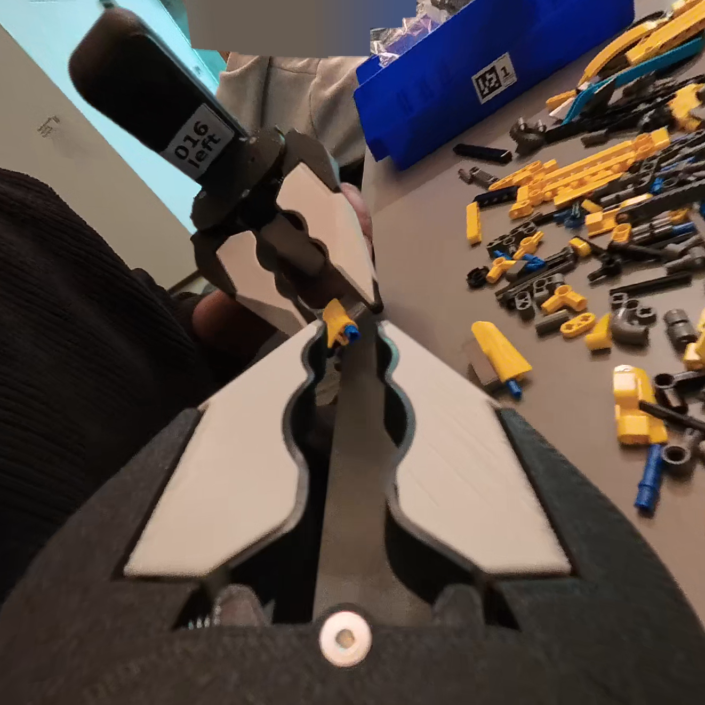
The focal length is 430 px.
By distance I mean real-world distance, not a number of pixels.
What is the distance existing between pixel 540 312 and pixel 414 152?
1.174 feet

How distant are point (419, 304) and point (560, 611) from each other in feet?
0.834

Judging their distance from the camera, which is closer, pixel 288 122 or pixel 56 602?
pixel 56 602

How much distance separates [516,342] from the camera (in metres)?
0.222

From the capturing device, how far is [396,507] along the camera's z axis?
2.86 inches

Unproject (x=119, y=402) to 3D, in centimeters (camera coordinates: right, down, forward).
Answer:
(-15.1, 3.3, 27.9)

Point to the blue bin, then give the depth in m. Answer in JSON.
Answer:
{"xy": [510, 78], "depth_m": 0.466}

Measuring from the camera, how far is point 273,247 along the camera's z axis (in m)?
0.235

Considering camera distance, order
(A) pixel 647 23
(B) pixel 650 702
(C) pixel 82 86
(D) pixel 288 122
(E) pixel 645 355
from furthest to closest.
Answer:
(D) pixel 288 122, (A) pixel 647 23, (C) pixel 82 86, (E) pixel 645 355, (B) pixel 650 702

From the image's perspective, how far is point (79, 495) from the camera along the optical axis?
228 millimetres

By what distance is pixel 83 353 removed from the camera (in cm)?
27.3

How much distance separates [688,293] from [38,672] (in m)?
0.235

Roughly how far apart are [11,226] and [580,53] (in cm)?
53.7

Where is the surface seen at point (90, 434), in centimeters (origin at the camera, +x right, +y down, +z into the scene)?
(-15.2, 4.9, 25.0)

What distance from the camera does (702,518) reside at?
127 millimetres

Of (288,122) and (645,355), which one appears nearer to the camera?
(645,355)

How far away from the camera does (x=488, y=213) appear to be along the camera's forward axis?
1.095 feet

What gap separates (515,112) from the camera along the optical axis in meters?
0.448
